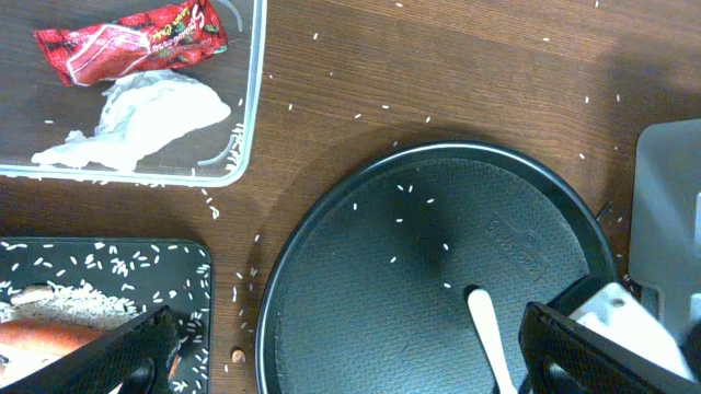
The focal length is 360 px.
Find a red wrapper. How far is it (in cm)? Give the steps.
Position in the image: (169, 37)
Endpoints: (48, 60), (221, 26)
Size in pixels = sqrt((221 - 48)^2 + (60 - 26)^2) = 176 px
Real size: about 12.9 cm
Distance = focal length * real size / size in pixels = 360 * 12.9 / 176 = 26.4 cm
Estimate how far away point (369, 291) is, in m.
0.33
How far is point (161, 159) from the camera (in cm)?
29.3
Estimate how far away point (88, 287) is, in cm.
27.9
